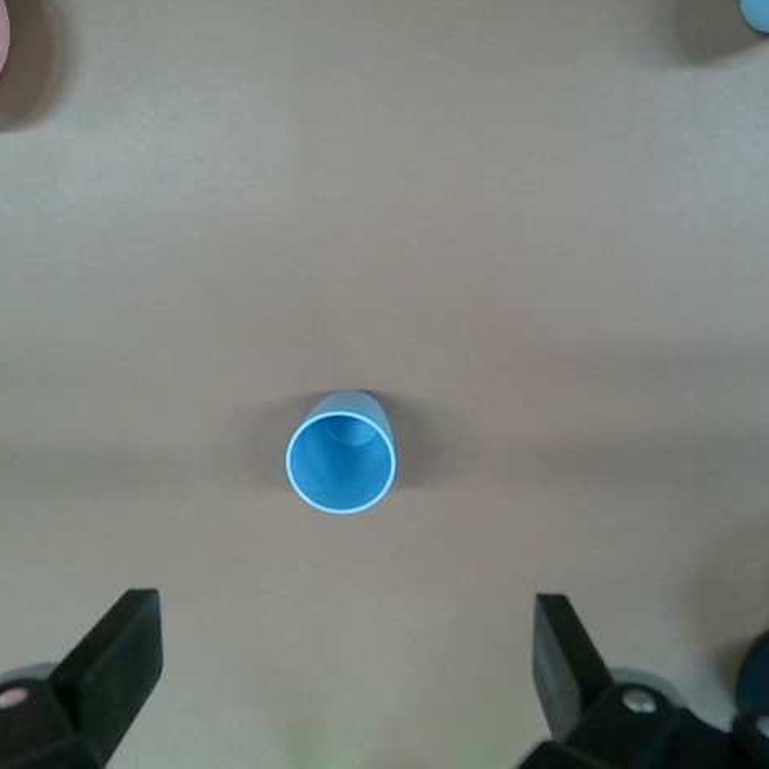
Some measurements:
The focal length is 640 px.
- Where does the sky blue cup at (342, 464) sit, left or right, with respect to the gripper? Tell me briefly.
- Relative to my fingers, the sky blue cup at (342, 464) is on my left.
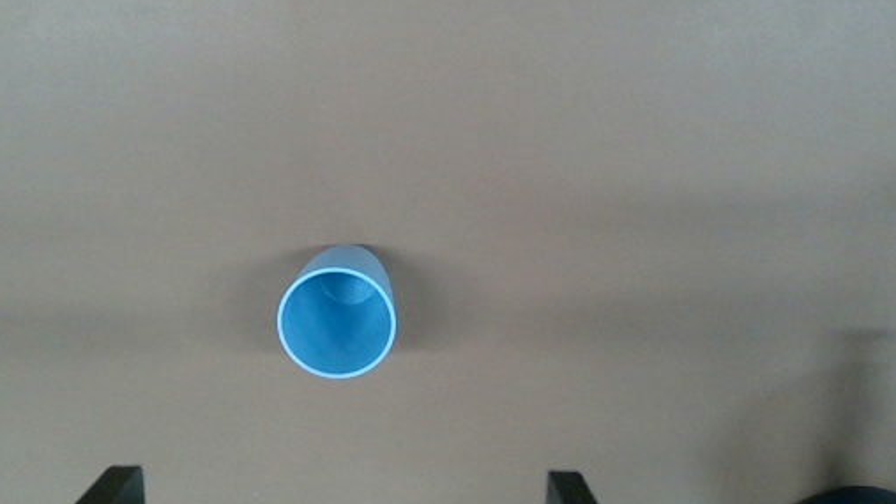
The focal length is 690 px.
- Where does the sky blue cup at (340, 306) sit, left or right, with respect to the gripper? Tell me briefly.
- Relative to my fingers, the sky blue cup at (340, 306) is on my left.
